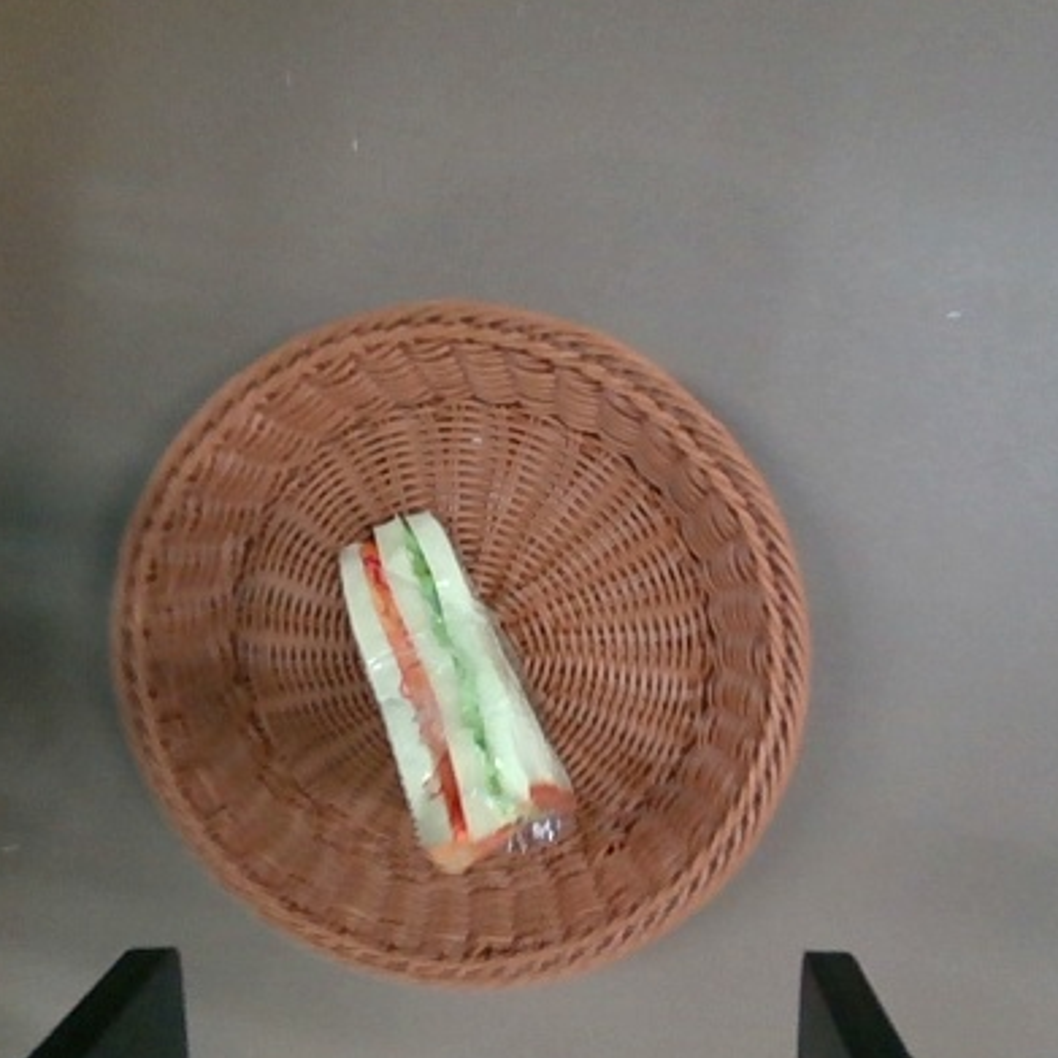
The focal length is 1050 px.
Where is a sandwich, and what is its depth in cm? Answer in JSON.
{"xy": [477, 764], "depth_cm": 39.3}
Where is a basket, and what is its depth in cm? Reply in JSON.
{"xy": [615, 526], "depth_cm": 46.3}
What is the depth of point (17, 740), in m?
0.513
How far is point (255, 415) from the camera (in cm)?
42.9
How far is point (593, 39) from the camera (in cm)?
43.3
